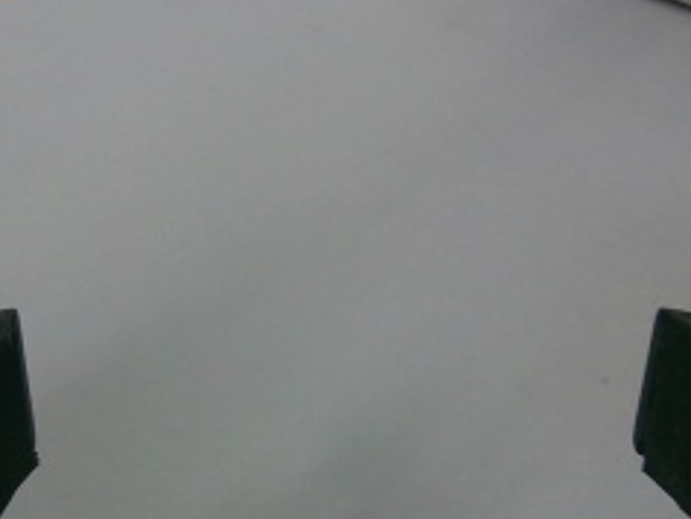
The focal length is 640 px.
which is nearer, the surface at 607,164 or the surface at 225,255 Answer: The surface at 225,255
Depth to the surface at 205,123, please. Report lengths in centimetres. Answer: Approximately 28.3 centimetres
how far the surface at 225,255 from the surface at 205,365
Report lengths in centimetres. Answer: Approximately 4.8 centimetres
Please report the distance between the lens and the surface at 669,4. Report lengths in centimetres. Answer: Approximately 36.6 centimetres
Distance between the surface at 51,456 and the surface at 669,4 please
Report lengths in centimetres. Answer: Approximately 37.8 centimetres
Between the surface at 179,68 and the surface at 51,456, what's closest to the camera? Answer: The surface at 51,456
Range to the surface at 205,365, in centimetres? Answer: Approximately 20.2 centimetres
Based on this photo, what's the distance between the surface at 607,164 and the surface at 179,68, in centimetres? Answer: Approximately 20.2 centimetres
